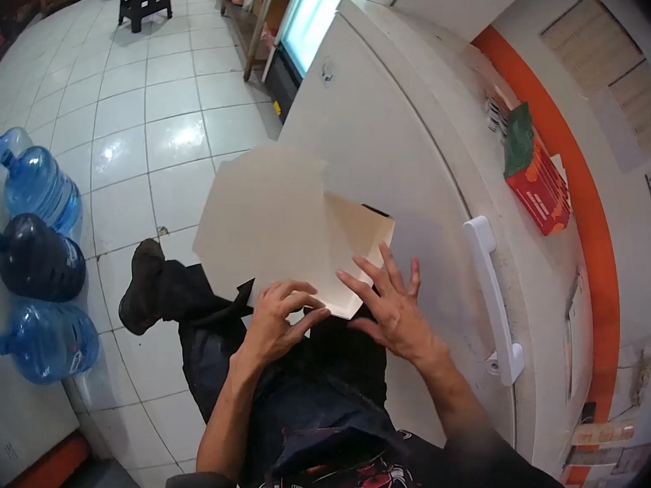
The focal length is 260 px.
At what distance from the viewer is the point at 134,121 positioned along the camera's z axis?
0.91m

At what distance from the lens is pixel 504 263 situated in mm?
332

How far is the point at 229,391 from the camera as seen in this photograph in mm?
297

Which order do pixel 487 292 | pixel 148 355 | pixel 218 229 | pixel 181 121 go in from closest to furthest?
pixel 487 292 → pixel 218 229 → pixel 148 355 → pixel 181 121

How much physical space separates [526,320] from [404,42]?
22.47 inches

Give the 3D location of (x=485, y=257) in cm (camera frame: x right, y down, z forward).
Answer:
(23.2, 2.0, 32.3)

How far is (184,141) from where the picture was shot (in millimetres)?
995

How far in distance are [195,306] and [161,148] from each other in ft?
2.92

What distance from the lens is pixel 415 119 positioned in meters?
0.41

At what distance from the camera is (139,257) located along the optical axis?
477 mm

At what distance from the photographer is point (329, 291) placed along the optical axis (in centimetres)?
45.2

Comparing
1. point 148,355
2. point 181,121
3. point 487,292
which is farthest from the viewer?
point 181,121

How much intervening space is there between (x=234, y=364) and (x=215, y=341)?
114mm

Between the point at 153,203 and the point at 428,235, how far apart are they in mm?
1003

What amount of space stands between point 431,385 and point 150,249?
0.62 m

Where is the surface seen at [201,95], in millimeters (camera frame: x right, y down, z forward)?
(-644, -782, 1091)

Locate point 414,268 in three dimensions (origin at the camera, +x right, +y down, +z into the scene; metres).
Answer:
(0.132, 0.037, 0.369)

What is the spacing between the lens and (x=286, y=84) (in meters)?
1.00

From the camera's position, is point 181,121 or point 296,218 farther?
point 181,121

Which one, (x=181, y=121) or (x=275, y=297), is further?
(x=181, y=121)

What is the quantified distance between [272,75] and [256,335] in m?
1.20

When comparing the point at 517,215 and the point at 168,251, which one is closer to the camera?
the point at 517,215

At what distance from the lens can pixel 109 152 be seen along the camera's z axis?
0.82m
